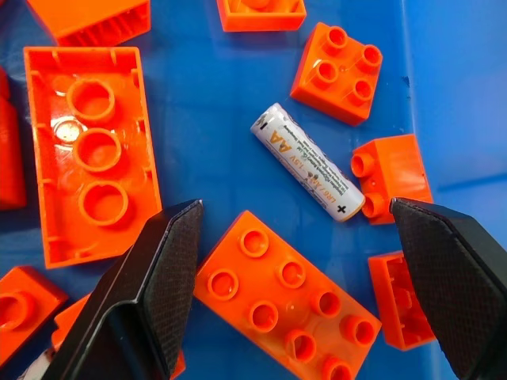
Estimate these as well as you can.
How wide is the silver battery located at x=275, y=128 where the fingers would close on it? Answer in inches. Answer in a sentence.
The width across the silver battery located at x=275, y=128 works out to 0.5 in.
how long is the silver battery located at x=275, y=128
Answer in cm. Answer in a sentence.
The real-world length of the silver battery located at x=275, y=128 comes to approximately 4.7 cm.
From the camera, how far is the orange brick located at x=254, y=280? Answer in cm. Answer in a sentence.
In this image, the depth of the orange brick located at x=254, y=280 is roughly 9.6 cm.
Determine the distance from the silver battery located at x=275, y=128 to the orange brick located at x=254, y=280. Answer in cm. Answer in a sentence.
The silver battery located at x=275, y=128 and the orange brick located at x=254, y=280 sit about 5.1 cm from each other.
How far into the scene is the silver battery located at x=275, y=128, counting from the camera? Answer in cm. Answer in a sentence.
Seen from the camera, the silver battery located at x=275, y=128 lies at a depth of 10.8 cm.
